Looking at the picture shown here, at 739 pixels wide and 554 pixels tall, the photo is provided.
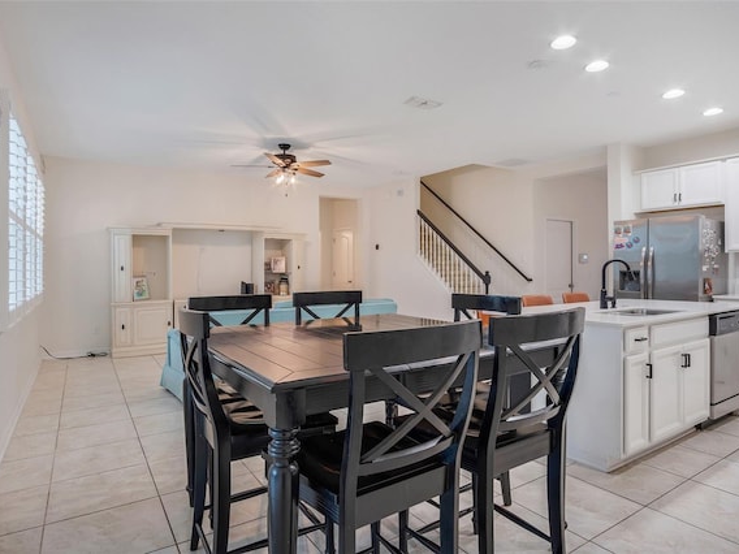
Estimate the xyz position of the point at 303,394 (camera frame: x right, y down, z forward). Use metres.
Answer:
(-0.20, 0.37, 1.41)

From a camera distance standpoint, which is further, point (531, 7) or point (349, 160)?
point (349, 160)

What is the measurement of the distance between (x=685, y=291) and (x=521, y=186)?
10.3ft

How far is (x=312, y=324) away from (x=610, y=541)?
1807 mm

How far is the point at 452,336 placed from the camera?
1.36 metres

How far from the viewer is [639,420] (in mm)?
2716

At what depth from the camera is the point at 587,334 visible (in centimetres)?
280

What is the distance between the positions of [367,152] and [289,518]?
211 inches

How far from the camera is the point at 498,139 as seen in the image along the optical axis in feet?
18.2

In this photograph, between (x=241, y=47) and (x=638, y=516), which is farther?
(x=241, y=47)

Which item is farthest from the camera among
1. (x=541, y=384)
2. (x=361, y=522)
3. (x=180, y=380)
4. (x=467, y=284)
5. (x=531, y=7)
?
(x=467, y=284)

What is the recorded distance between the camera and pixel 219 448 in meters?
1.66

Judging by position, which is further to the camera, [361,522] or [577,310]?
[577,310]

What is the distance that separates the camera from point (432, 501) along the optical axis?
86.6 inches

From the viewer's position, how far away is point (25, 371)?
4346 mm

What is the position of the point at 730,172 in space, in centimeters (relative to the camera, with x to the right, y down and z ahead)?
(399, -116, 500)

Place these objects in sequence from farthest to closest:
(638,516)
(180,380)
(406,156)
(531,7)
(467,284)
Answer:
(467,284) > (406,156) > (180,380) > (531,7) > (638,516)

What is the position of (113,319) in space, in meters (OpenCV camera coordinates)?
(-3.55, 0.59, 6.32)

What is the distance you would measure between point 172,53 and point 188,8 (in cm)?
64

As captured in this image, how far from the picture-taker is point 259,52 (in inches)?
130

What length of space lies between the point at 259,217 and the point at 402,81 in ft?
15.5

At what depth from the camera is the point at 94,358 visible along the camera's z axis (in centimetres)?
632

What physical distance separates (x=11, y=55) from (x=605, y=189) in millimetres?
8212
